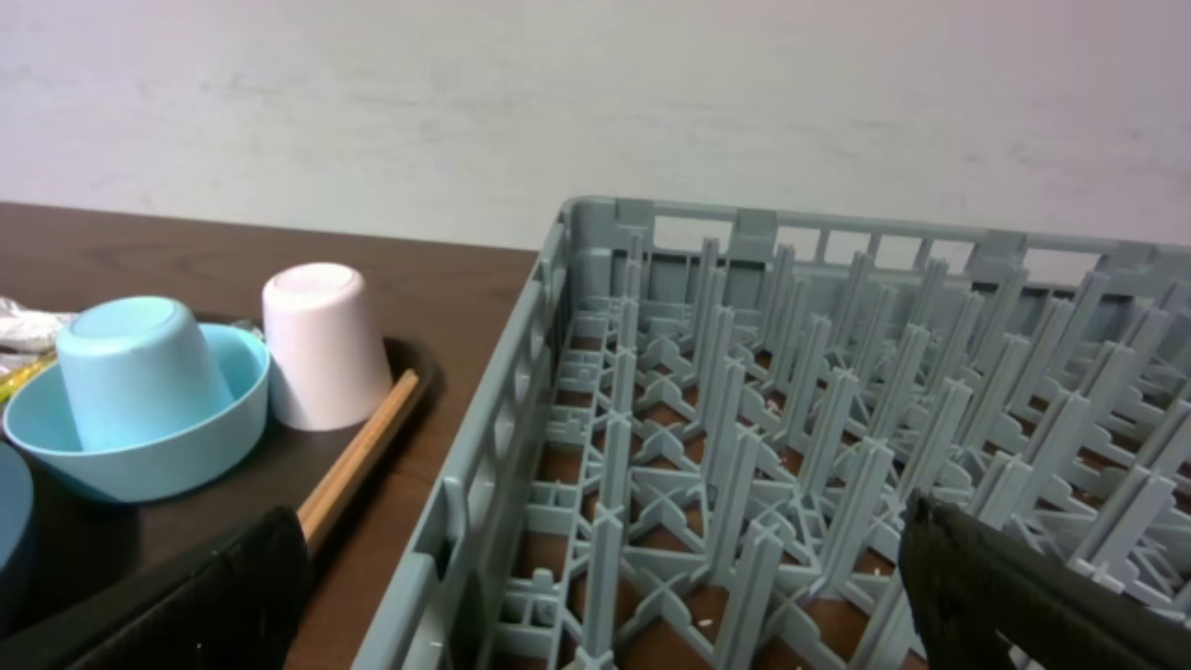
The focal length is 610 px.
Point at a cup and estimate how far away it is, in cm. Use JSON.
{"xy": [328, 378], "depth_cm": 34.7}
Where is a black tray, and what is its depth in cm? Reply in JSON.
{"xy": [101, 540], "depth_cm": 28.6}
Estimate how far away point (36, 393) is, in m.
0.306
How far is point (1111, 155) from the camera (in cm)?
51.0
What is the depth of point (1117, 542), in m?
0.270
